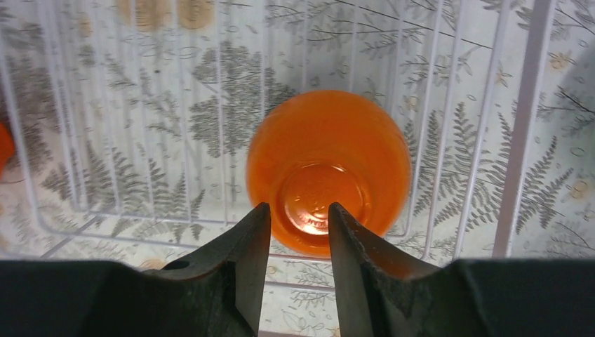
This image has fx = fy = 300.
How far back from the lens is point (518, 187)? Depth: 230 millimeters.
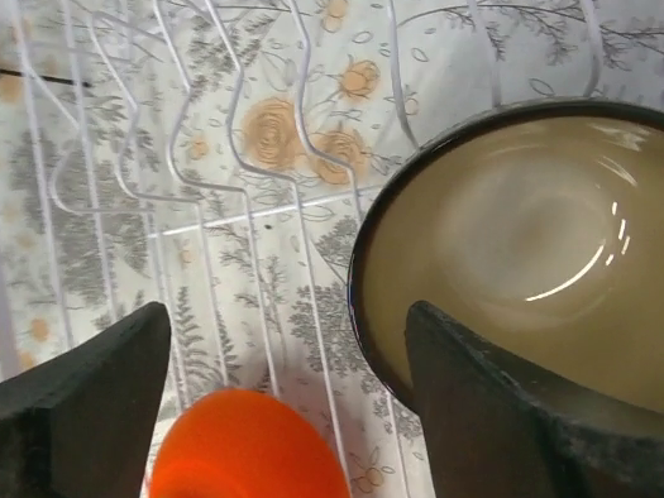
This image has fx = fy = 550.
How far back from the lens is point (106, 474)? Depth: 95 millimeters.
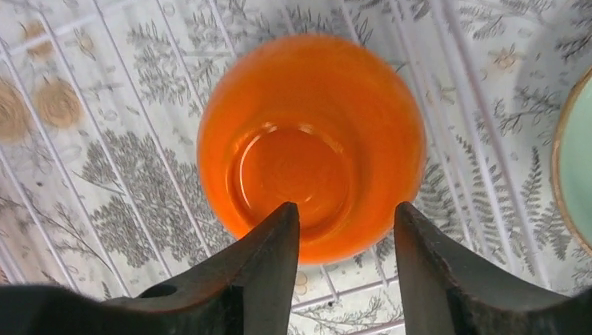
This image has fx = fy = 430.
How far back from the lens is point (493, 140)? Depth: 231 millimeters.
